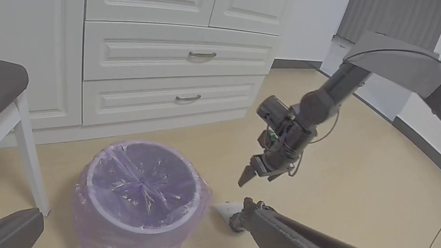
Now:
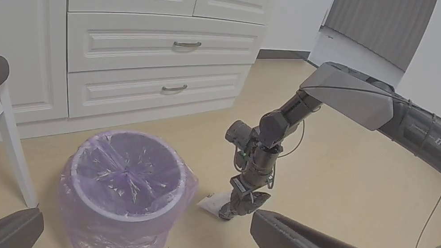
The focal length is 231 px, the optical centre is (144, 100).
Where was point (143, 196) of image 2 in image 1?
[157, 207]
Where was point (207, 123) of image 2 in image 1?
[220, 133]
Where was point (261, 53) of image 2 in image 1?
[275, 63]
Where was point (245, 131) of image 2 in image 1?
moved
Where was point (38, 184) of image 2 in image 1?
[51, 191]
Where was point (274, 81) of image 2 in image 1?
[287, 91]
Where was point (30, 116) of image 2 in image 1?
[44, 123]
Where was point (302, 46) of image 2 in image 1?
[315, 56]
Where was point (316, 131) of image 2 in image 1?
[329, 143]
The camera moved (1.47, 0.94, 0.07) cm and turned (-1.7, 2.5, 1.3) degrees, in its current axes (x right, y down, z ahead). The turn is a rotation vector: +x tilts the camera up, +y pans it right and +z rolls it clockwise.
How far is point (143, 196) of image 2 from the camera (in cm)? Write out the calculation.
Same point in image 1: (157, 207)
Lens distortion: too large to triangulate
Depth by eye ~ 46.4 cm
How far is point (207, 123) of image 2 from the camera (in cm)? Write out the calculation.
Same point in image 1: (220, 133)
Lens distortion: small
With the camera's turn undone = (220, 133) rotated by (1.7, -2.5, -1.3) degrees = (209, 124)
Shift in x = 209 - 207 = 2 px, too small to triangulate
Depth by eye ~ 101.0 cm
